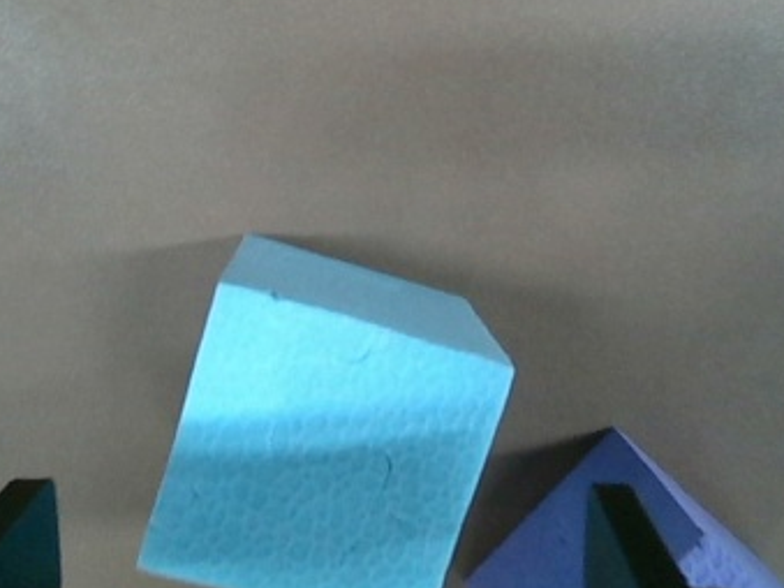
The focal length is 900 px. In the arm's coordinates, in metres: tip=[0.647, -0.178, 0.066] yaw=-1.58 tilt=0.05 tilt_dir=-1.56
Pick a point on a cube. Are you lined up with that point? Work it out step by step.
Cube: at (327, 441)
Where the gripper would land: (321, 511)
Gap right in the image ≈ 0.001 m
Gap up in the image ≈ 0.014 m
Image right, in the arm's axes = (cos(yaw), sin(yaw)) = (cos(-1.58), sin(-1.58)) = (-0.009, -1.000)
Image up, in the arm's axes = (-sin(yaw), cos(yaw)) = (1.000, -0.009)
Move = gap right × image right + gap up × image up = 0.001 × (-0.009, -1.000) + 0.014 × (1.000, -0.009) = (0.014, -0.001) m
Goal = tip + move = (0.647, -0.178) + (0.014, -0.001) = (0.661, -0.179) m
Length of the move = √(0.014² + (-0.001)²) = 0.014 m
Lined up (within 0.02 m)? 0.014 < 0.02, so yes
